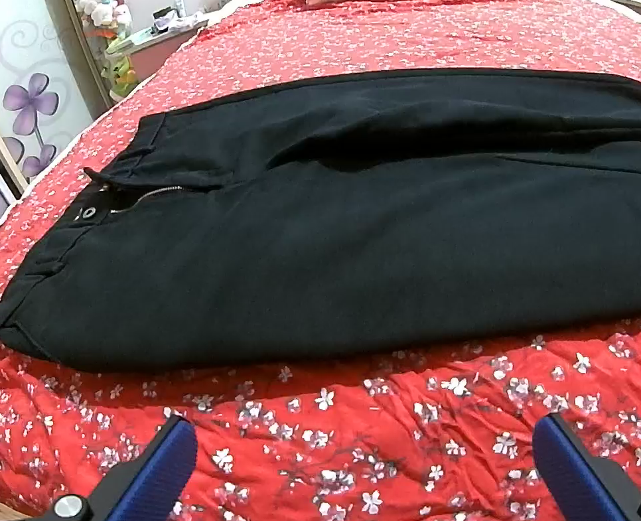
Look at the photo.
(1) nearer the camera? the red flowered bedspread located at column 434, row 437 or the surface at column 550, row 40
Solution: red flowered bedspread located at column 434, row 437
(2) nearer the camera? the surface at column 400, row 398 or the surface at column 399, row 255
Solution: surface at column 400, row 398
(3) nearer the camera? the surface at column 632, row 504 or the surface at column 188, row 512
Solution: surface at column 632, row 504
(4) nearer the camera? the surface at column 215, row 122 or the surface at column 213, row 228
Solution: surface at column 213, row 228
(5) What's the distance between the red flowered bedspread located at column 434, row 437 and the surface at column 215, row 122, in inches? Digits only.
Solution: 16.2
